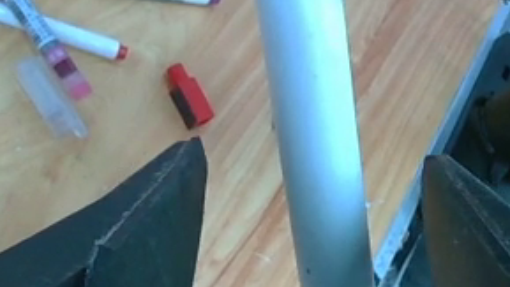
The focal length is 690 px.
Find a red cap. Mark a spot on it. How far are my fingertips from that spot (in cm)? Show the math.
Where the fingertips would meet: pixel (310, 162), depth ~ 14.9 cm
Red cap: pixel (187, 95), depth ~ 35.1 cm
Forward = object depth - fingertip depth = 35.1 - 14.9 = 20.2 cm
Right of the fingertips ~ -6.4 cm
Down from the fingertips ~ -0.9 cm
Straight-line distance = sqrt(forward**2 + right**2 + down**2) = sqrt(20.2**2 + (-6.4)**2 + (-0.9)**2) = 21.2 cm
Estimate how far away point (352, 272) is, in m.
0.130
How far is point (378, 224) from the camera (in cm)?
40.0
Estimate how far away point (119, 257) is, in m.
0.087
